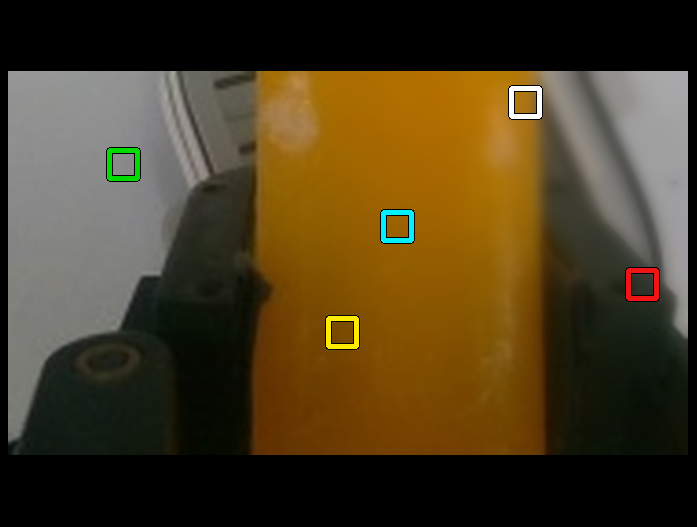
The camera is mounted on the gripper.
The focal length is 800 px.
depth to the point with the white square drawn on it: 3.4 inches
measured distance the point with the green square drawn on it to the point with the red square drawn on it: 6.6 inches
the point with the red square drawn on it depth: 3.1 inches
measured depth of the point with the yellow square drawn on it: 3.3 inches
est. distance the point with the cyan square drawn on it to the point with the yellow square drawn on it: 0.5 inches
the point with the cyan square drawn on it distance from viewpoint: 3.3 inches
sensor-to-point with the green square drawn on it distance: 8.5 inches
